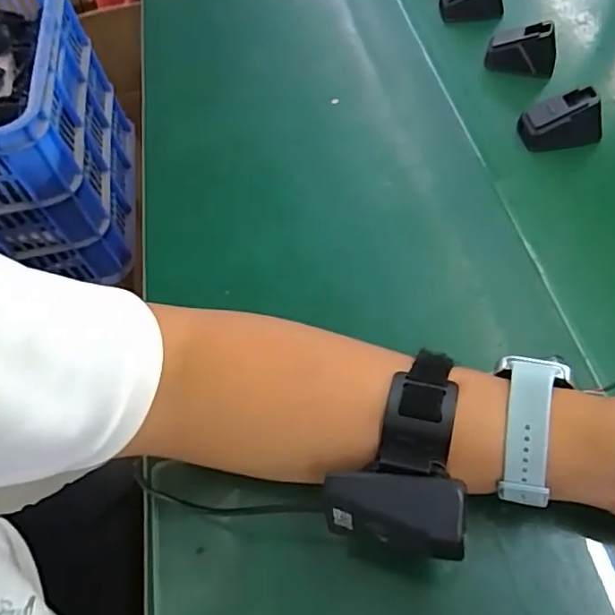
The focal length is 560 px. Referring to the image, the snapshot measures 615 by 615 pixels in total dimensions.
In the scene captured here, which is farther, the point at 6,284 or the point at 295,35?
the point at 295,35

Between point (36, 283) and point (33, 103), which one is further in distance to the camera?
point (33, 103)

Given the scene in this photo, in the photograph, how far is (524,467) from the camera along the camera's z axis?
27.3 cm

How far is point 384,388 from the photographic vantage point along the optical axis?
0.960 feet

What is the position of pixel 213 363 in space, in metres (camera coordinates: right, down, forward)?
(-0.050, 0.030, 0.309)

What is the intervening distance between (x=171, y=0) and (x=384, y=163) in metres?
0.355

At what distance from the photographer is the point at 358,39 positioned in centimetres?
60.2

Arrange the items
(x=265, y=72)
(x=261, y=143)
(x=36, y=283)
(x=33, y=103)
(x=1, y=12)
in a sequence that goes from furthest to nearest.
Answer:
1. (x=1, y=12)
2. (x=33, y=103)
3. (x=265, y=72)
4. (x=261, y=143)
5. (x=36, y=283)

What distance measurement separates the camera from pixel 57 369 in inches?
10.16

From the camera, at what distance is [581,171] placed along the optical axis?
466mm

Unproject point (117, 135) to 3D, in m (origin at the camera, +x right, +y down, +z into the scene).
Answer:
(-0.329, -0.303, 0.997)

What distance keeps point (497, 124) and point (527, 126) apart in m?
0.039

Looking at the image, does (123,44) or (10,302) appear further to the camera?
(123,44)

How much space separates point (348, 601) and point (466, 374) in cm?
44.3

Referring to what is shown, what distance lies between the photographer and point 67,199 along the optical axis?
739mm

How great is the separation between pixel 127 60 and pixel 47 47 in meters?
0.380

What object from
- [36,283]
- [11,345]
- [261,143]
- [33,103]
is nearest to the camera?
[11,345]

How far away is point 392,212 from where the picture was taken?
0.461 metres

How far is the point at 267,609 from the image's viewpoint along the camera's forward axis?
2.053 feet

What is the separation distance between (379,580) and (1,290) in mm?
541

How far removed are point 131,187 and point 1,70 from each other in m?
0.269

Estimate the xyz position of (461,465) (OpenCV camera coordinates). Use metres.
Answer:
(0.079, 0.080, 0.282)

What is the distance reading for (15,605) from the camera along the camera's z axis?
0.931 ft
